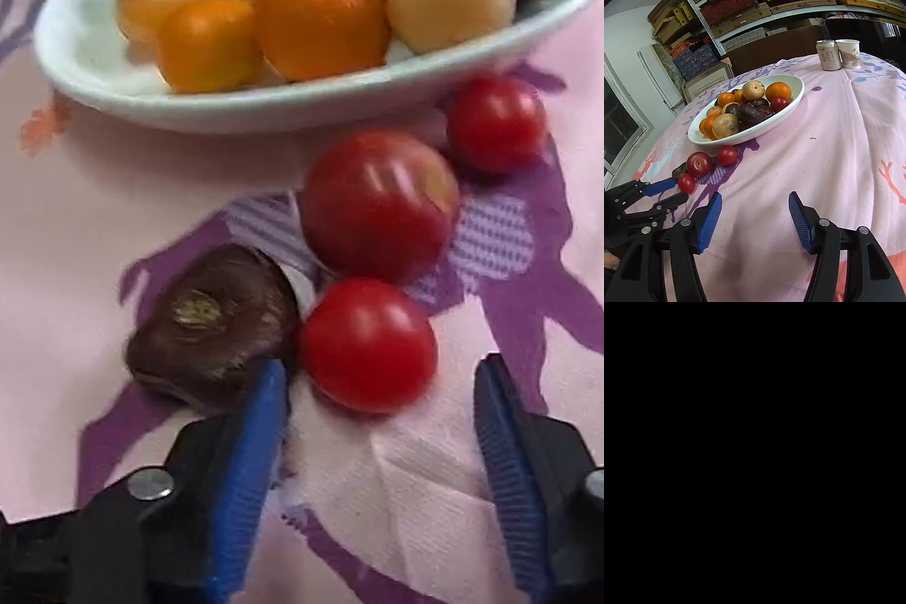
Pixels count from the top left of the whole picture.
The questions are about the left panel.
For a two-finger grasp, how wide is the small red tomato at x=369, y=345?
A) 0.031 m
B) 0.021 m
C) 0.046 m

A)

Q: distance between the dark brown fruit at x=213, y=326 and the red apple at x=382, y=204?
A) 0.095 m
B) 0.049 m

B)

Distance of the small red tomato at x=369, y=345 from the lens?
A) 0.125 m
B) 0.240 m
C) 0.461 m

A)

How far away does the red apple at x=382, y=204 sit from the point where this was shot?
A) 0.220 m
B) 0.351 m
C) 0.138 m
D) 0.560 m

C)

